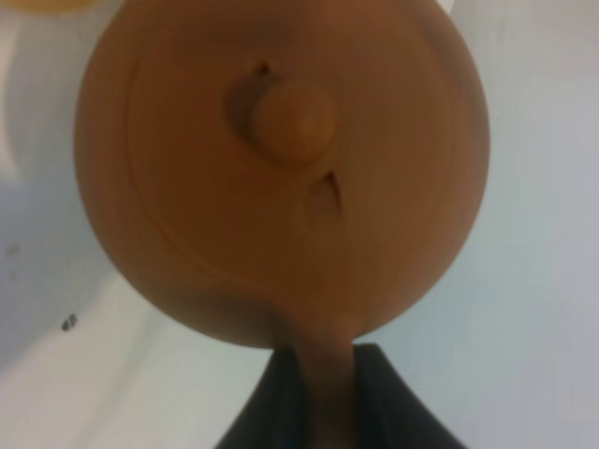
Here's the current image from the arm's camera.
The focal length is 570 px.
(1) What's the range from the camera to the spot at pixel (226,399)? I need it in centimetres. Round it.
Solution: approximately 33 cm
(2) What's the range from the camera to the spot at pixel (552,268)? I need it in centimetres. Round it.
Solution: approximately 36 cm
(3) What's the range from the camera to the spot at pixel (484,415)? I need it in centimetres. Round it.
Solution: approximately 38 cm
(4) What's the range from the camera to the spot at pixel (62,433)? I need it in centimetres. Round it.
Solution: approximately 22 cm
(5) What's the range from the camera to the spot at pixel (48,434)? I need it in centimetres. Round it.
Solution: approximately 21 cm
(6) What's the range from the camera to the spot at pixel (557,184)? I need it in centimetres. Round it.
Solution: approximately 34 cm
